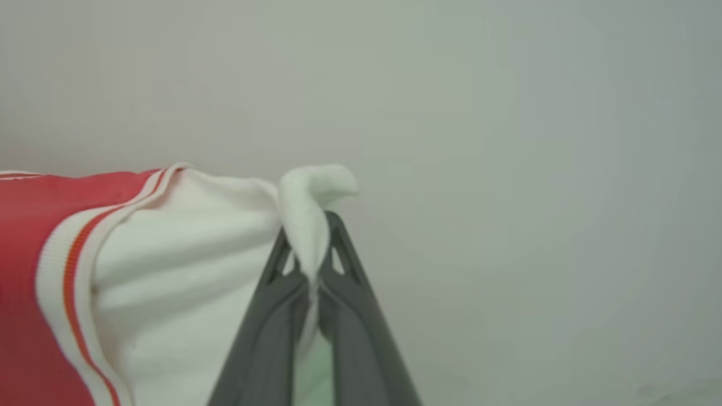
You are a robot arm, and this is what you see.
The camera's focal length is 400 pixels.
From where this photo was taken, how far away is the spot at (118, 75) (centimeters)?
It's 24.7cm away.
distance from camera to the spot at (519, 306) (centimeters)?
Close to 33.7cm.
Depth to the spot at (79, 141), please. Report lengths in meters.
It's roughly 0.265m from the lens.
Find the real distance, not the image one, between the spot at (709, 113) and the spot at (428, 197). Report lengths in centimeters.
18.3cm or so.
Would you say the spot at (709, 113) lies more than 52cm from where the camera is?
no
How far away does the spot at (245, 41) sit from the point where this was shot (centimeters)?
Roughly 24.2cm from the viewpoint.
